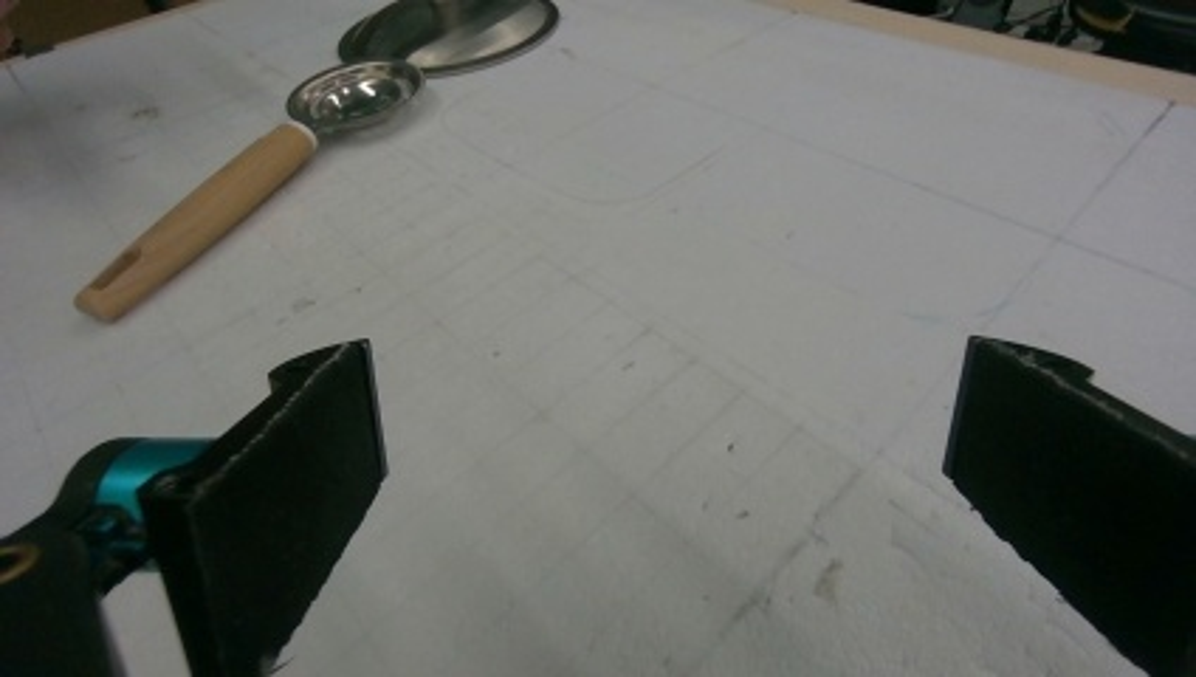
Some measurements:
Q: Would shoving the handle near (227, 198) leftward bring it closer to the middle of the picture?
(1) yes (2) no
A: (2) no
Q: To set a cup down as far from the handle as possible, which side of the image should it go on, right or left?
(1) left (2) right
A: (2) right
